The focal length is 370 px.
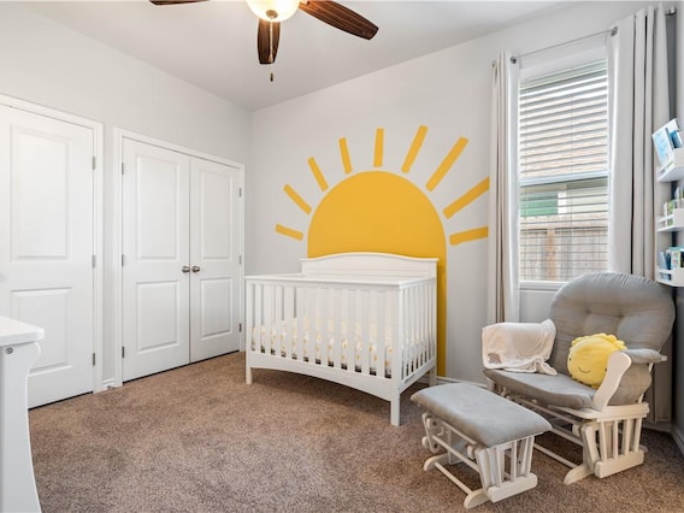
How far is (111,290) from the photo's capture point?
9.14ft

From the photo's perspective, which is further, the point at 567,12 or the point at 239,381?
the point at 239,381

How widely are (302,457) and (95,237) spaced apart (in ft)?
7.03

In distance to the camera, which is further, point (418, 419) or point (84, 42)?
point (84, 42)

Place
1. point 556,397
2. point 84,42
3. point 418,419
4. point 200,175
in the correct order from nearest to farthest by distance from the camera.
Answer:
point 556,397 → point 418,419 → point 84,42 → point 200,175

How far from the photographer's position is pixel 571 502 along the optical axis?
1470mm

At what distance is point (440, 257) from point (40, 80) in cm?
297

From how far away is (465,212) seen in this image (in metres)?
2.70

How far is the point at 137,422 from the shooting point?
2.19 metres

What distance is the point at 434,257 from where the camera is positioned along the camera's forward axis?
112 inches

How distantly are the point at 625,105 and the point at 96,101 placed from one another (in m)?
3.43

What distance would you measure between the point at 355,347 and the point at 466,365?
93cm

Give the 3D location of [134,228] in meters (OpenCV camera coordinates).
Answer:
(-1.64, -0.22, 2.93)

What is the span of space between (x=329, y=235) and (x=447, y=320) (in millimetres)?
1273

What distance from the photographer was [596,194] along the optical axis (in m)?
2.33

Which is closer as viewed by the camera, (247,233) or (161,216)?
(161,216)

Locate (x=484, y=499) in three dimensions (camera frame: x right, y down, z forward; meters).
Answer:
(0.56, 0.95, 1.46)

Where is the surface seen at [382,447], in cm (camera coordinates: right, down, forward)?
(21, 97, 189)

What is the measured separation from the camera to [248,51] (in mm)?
2785

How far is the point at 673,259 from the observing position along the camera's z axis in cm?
171

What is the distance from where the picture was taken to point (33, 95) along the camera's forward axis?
2379 millimetres

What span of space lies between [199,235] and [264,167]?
982 mm

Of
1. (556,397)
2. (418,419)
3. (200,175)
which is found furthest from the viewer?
(200,175)
